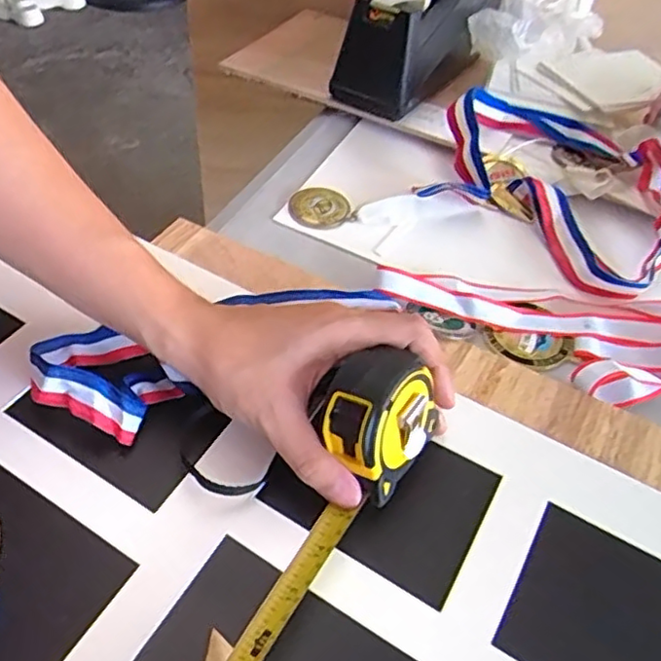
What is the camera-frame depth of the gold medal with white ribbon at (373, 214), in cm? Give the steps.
Opposite edges: (287, 209), (477, 204)
Actual size across the view ≈ 15.5 cm
Apparent size = √((477 − 287)² + (209 − 204)²) = 190 px
Focal length ≈ 640 px
Distance = focal length × actual size / apparent size = 640 × 15.5 / 190 = 52.2 cm
